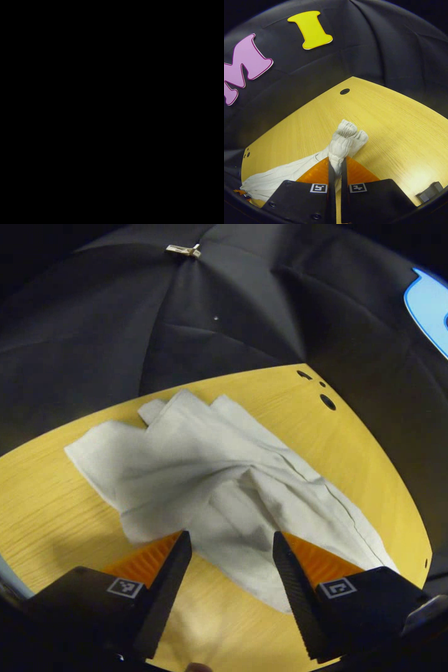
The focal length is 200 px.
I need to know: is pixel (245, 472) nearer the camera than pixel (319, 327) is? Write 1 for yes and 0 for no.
1
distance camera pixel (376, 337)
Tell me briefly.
0.301 m, roughly.
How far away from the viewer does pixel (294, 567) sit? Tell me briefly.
0.082 m.
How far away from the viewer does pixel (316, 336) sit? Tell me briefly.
Somewhere near 0.439 m.
